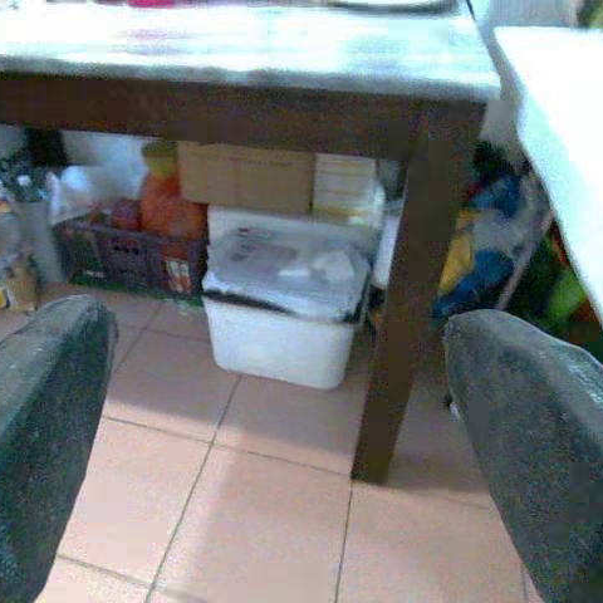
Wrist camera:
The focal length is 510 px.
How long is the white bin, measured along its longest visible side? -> about 28.0 centimeters
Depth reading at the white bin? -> about 102.6 centimeters
